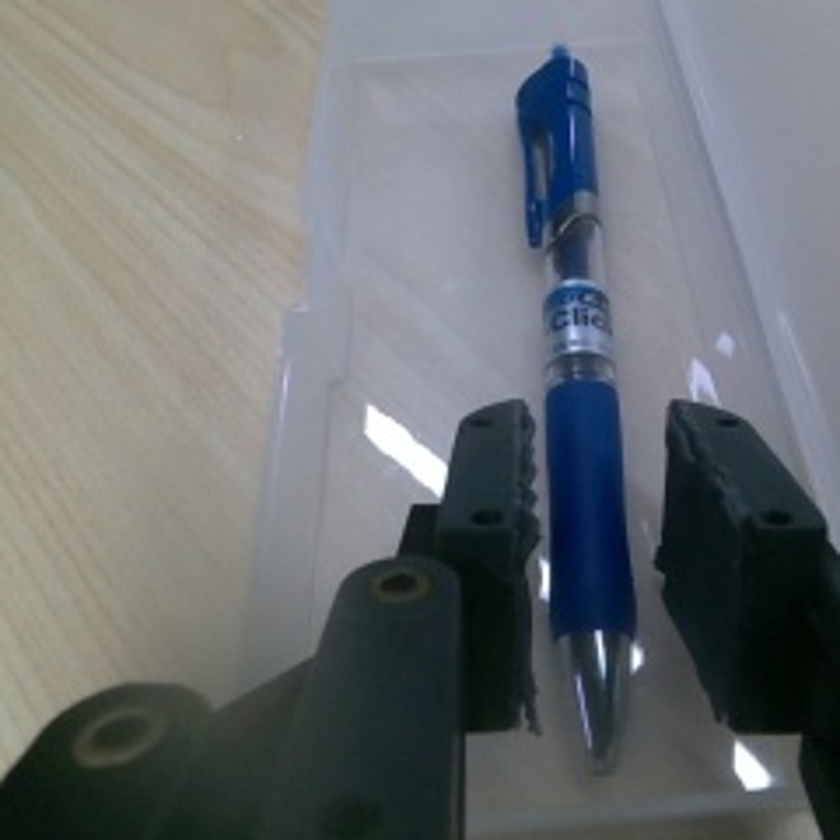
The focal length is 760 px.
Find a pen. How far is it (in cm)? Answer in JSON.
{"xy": [589, 600], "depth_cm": 9.9}
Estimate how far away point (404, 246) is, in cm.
15.2
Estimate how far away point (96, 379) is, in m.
0.137
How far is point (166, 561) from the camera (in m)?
0.117
